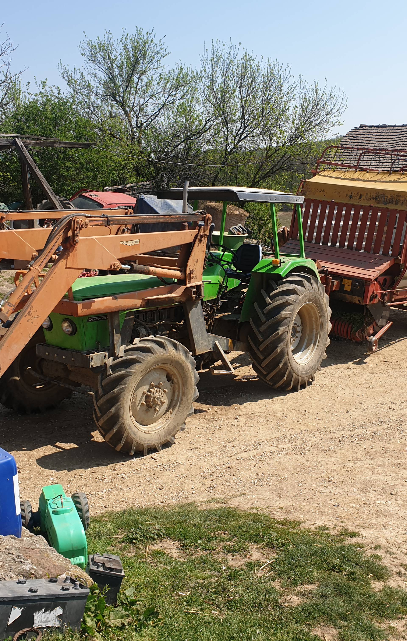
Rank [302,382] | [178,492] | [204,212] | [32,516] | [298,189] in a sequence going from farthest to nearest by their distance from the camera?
[298,189] > [302,382] > [204,212] > [178,492] > [32,516]

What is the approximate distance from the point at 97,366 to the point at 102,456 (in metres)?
0.82

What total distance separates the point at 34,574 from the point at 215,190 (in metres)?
4.48

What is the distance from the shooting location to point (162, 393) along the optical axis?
5348 millimetres

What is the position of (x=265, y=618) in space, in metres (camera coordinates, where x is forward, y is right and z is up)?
(2.99, 0.32, -1.54)

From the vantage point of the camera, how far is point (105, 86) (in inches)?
846

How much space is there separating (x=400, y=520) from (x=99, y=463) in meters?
2.51

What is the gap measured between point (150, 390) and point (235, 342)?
1719 mm

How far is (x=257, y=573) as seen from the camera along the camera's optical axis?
11.2ft

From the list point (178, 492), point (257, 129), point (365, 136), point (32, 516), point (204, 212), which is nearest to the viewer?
point (32, 516)

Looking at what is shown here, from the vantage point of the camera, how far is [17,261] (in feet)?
24.3

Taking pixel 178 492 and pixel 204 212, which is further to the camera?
pixel 204 212

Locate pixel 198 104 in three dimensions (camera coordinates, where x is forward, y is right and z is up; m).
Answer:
(19.95, -0.16, 7.46)

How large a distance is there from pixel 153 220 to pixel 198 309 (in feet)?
3.85

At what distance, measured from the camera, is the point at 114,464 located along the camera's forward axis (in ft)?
16.6

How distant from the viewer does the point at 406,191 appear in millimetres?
8266

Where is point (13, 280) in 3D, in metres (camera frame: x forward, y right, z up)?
(12.29, -4.05, 0.85)

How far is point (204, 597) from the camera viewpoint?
3.17 metres

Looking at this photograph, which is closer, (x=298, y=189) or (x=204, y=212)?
(x=204, y=212)

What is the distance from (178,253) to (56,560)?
370 centimetres

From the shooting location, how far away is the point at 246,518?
4.07 m

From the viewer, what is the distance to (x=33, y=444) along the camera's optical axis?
5434 millimetres
